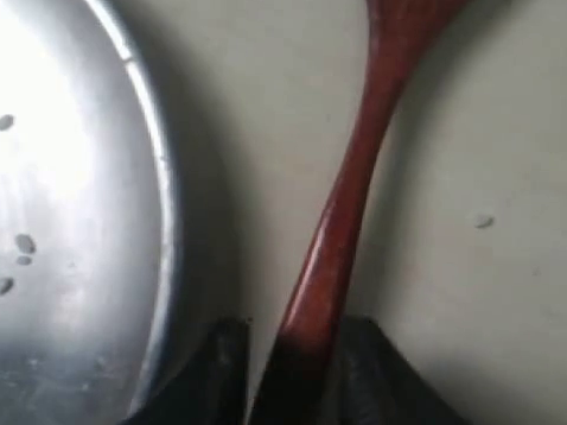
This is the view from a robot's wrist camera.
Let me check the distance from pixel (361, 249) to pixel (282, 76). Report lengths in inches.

1.9 inches

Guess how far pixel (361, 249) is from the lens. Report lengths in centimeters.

13.8 centimeters

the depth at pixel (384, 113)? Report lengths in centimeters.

13.3 centimeters

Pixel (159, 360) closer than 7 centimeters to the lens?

no

